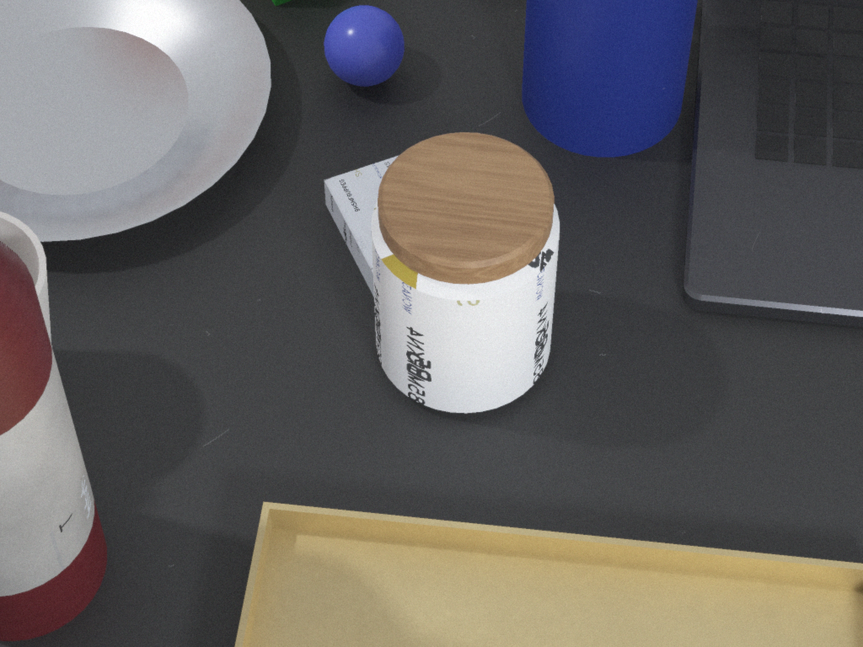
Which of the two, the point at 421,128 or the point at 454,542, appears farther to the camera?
the point at 421,128

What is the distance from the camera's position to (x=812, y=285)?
92.3 cm

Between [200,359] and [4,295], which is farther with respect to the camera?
[200,359]

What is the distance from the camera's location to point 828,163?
0.97 meters

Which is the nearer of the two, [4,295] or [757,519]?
[4,295]

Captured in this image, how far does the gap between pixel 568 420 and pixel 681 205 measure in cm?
14.2

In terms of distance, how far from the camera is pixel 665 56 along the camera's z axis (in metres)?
0.94

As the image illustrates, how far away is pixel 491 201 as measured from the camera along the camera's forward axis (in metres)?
0.82

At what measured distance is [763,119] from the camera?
0.98 meters

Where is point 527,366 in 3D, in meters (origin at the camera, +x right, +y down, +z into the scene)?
(0.044, 0.020, 0.879)

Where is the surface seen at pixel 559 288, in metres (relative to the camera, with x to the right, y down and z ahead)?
(0.061, -0.017, 0.938)

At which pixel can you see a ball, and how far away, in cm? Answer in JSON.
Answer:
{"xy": [364, 45], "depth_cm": 98.3}

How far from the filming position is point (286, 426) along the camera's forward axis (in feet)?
2.92

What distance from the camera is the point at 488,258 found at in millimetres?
807

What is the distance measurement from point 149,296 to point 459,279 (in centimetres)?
19.2

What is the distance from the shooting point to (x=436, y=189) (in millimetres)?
828

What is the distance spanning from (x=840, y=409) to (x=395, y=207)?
0.23 m

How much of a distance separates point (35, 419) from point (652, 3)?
35.8 cm
